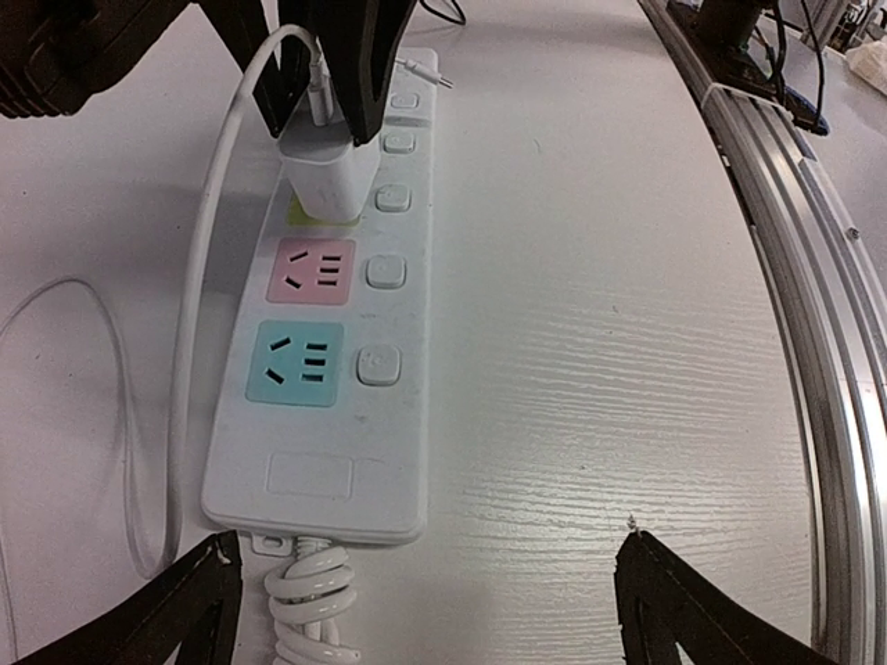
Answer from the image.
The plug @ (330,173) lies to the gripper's left.
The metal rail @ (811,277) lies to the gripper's right.
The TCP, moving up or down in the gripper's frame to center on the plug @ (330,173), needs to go 6.8 centimetres up.
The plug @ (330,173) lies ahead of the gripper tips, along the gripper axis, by 10.2 centimetres.
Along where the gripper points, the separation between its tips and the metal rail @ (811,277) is 16.0 centimetres.
